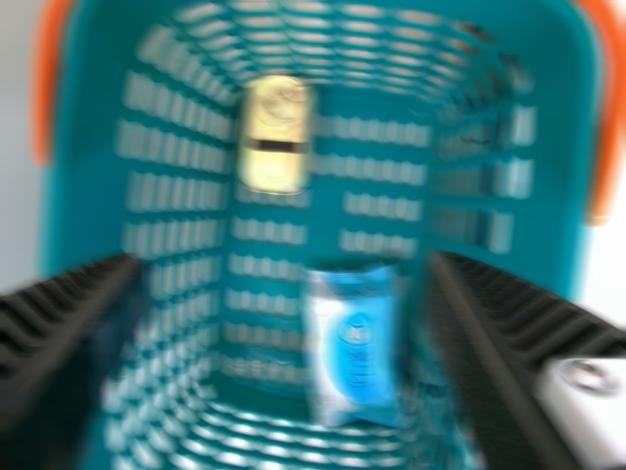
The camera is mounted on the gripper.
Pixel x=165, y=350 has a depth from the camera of twelve inches.
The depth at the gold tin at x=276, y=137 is thirteen inches.
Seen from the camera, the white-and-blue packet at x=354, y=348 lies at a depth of thirteen inches.
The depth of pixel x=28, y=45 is fourteen inches.
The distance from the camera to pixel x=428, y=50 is ten inches.
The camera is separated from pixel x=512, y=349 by three inches.
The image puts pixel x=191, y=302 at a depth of thirteen inches.
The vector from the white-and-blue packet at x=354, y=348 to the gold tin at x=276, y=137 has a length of eight inches.
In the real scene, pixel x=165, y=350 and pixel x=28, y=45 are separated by thirteen inches, point to point.
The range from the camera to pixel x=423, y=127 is fourteen inches.
